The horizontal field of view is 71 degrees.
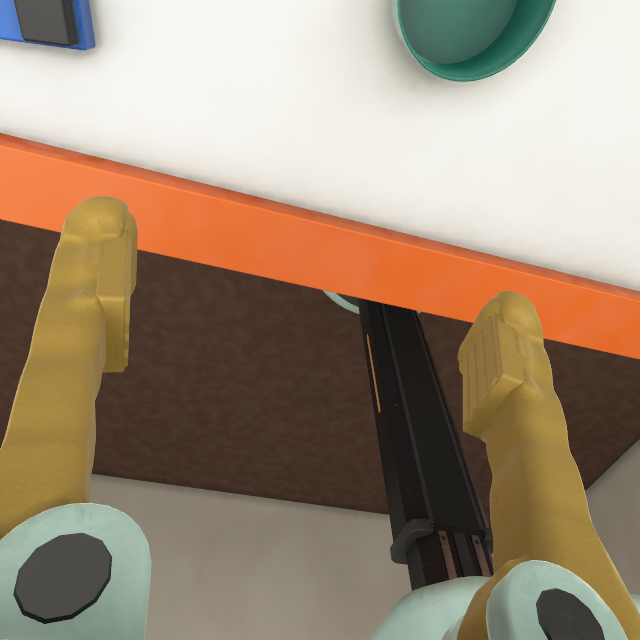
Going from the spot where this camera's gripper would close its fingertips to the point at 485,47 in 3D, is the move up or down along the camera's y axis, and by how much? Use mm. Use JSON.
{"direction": "up", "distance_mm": 171}

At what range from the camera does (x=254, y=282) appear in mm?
1337

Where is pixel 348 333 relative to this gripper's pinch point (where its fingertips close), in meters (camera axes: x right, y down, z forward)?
(0.094, 0.053, 1.319)

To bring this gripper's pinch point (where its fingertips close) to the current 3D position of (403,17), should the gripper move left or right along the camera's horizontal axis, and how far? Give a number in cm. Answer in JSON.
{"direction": "right", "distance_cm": 5.5}

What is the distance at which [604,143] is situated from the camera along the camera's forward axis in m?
0.339

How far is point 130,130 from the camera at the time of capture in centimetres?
32.8

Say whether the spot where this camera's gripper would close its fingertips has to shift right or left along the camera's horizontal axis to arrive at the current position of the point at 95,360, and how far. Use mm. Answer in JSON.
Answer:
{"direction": "left", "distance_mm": 41}

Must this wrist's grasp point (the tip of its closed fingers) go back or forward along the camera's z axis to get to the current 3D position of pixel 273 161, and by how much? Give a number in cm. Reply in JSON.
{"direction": "forward", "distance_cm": 20.8}

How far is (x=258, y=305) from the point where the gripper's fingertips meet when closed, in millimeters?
1264

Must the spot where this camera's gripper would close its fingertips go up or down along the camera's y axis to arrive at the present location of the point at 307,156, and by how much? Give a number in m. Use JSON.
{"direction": "up", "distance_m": 0.114}

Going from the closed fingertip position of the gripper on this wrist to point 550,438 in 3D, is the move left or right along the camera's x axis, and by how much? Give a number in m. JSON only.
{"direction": "right", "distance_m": 0.050}

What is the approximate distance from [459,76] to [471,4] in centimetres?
5.3

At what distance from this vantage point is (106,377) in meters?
1.552

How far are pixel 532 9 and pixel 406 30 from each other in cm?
7.4

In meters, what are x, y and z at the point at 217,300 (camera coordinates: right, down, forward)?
(-0.312, -0.059, 1.372)

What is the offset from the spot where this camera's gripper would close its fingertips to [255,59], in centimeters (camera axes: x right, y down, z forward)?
(-4.2, -16.5, 16.8)

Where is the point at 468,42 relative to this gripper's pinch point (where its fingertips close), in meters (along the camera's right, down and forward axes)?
(0.100, -0.173, 0.162)

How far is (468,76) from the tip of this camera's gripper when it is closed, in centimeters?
21.8

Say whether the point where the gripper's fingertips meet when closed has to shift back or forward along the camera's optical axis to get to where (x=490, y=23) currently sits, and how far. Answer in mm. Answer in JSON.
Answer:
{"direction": "forward", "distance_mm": 156}

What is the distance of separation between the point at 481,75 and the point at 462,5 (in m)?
0.055
